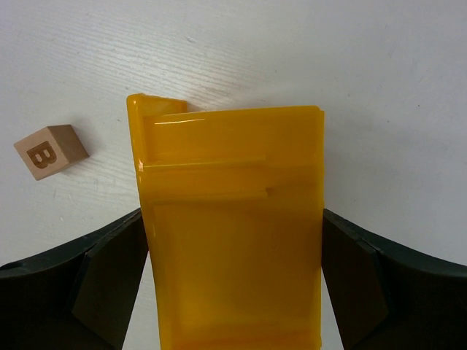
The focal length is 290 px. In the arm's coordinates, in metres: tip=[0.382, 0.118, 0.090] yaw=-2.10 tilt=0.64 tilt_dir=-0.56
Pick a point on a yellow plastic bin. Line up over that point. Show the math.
Yellow plastic bin: at (230, 179)
Spot straight below the gripper: (231, 214)
Gap right in the image ≈ 0.001 m
Gap up in the image ≈ 0.025 m
Image right, in the arm's axes = (cos(yaw), sin(yaw)) = (cos(-2.10), sin(-2.10)) = (-0.505, -0.863)
Image up, in the arm's axes = (-sin(yaw), cos(yaw)) = (0.863, -0.505)
Move = gap right · image right + gap up · image up = 0.001 · (-0.505, -0.863) + 0.025 · (0.863, -0.505) = (0.021, -0.013) m
New position = tip + move = (0.382, 0.118) + (0.021, -0.013) = (0.403, 0.105) m
Length of the move = √(0.021² + (-0.013)²) = 0.025 m
Lined up before moving (within 0.02 m)? 0.025 ≥ 0.02, so no
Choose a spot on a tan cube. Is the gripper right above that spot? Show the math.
Tan cube: at (54, 147)
Spot straight below the gripper: (231, 214)
Gap right in the image ≈ -0.123 m
Gap up in the image ≈ 0.029 m
Image right, in the arm's axes = (cos(yaw), sin(yaw)) = (cos(-2.10), sin(-2.10)) = (-0.505, -0.863)
Image up, in the arm's axes = (-sin(yaw), cos(yaw)) = (0.863, -0.505)
Move = gap right · image right + gap up · image up = -0.123 · (-0.505, -0.863) + 0.029 · (0.863, -0.505) = (0.087, 0.092) m
New position = tip + move = (0.382, 0.118) + (0.087, 0.092) = (0.469, 0.210) m
Length of the move = √(0.087² + 0.092²) = 0.127 m
Lined up (within 0.02 m)? 0.127 ≥ 0.02, so no
